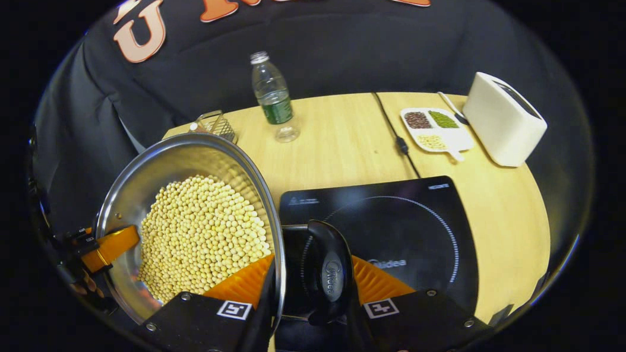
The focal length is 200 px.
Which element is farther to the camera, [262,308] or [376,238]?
[376,238]

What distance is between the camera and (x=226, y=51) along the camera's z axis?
37.1 cm

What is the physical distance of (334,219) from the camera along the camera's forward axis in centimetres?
16.9

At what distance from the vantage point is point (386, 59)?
0.407m

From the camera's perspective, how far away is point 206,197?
193 millimetres

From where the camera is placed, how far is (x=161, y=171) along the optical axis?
18.3cm

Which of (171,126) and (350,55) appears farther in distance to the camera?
(171,126)

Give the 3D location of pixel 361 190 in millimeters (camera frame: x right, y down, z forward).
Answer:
(48, 17, 184)

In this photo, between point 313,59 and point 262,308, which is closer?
point 262,308

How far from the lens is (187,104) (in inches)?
19.95

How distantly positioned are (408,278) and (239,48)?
606 millimetres

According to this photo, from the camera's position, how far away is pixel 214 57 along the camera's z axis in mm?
379

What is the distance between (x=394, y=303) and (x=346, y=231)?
10.0cm

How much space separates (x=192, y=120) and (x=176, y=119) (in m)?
0.071

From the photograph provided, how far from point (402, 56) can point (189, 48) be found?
1.981 feet

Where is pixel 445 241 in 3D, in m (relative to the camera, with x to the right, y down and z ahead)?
(0.121, 0.068, 0.132)

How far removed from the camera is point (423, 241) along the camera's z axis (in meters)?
0.138

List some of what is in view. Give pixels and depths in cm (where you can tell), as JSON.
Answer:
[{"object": "divided dish", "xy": [434, 129]}, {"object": "water bottle", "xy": [274, 97]}, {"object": "power cable", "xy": [399, 140]}, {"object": "white box-shaped appliance", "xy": [503, 118]}, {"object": "pot", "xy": [173, 159], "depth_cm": 17.8}, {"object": "black induction cooktop", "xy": [411, 228], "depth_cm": 14.8}]
